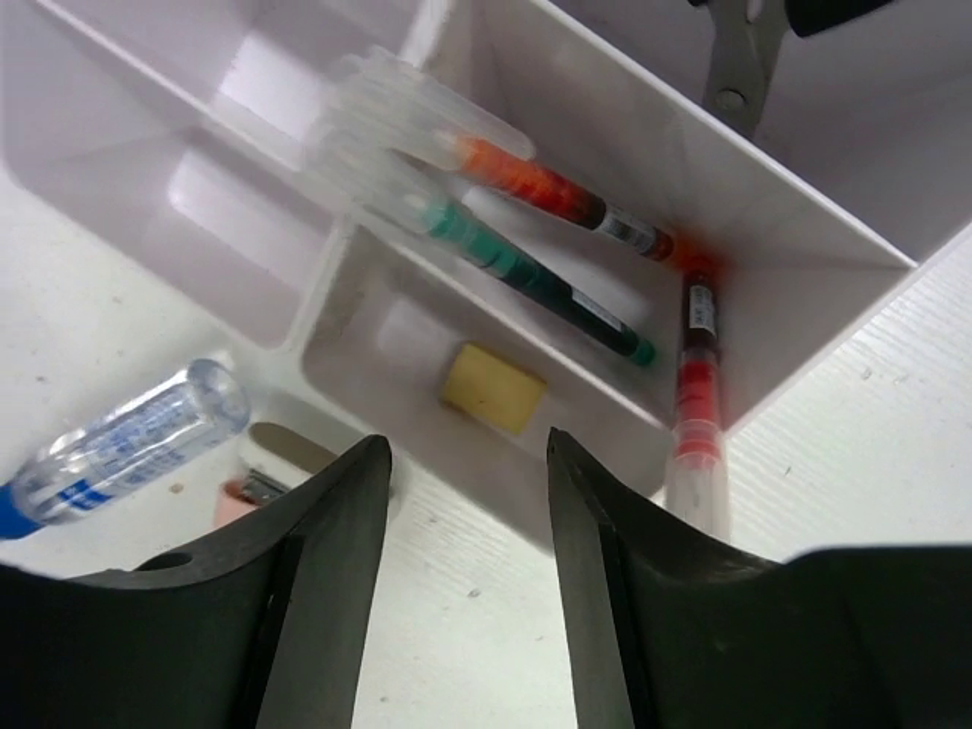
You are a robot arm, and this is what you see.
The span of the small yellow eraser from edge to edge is 2 cm.
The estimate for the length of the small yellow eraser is 3 cm.
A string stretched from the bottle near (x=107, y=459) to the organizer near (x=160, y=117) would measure 12 cm.
